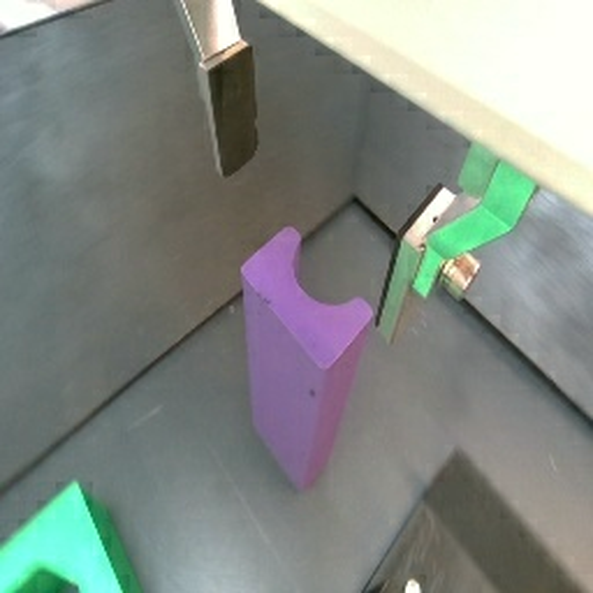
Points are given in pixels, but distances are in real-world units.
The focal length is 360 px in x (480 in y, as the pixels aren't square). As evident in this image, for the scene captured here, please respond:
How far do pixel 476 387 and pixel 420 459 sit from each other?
7.8cm

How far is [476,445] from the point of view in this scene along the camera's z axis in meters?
0.298

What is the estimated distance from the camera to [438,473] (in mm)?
264

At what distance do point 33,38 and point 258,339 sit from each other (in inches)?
9.25

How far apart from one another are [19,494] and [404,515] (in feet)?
0.947

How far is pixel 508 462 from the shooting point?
0.960ft

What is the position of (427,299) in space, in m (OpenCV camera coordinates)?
(0.139, 0.003, 0.364)

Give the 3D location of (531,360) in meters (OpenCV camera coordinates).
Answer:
(0.219, 0.043, 0.324)

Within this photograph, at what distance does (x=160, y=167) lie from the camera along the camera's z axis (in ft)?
1.001

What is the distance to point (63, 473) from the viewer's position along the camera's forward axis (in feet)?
0.903

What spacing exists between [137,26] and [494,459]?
0.393 meters

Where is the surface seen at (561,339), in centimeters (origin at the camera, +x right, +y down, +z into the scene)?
(23.9, 2.8, 31.4)

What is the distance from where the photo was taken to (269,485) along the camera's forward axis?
278 mm

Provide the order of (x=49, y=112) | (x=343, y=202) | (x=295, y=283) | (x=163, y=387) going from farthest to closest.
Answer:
(x=343, y=202), (x=163, y=387), (x=49, y=112), (x=295, y=283)

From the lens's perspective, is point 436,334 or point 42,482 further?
point 436,334

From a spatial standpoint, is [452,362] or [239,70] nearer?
[239,70]

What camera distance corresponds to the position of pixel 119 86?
0.286 metres

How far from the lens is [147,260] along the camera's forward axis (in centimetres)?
30.4

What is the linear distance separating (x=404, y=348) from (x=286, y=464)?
0.465ft

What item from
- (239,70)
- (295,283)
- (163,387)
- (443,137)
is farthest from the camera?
(443,137)

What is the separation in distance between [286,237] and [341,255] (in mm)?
205

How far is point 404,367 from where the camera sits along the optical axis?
0.329 m

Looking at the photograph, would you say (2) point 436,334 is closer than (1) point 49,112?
No
